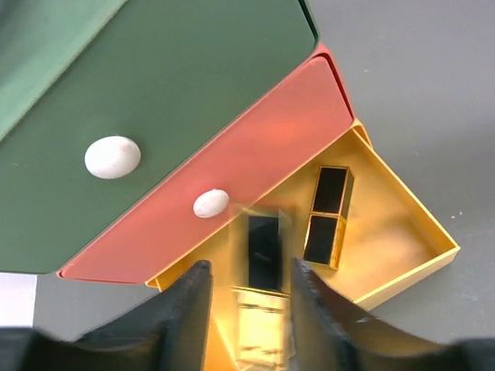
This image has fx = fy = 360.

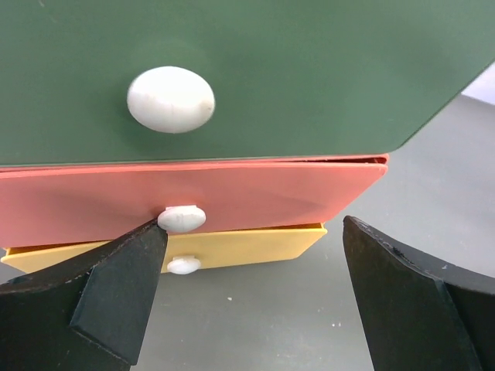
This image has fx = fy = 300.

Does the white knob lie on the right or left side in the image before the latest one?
Left
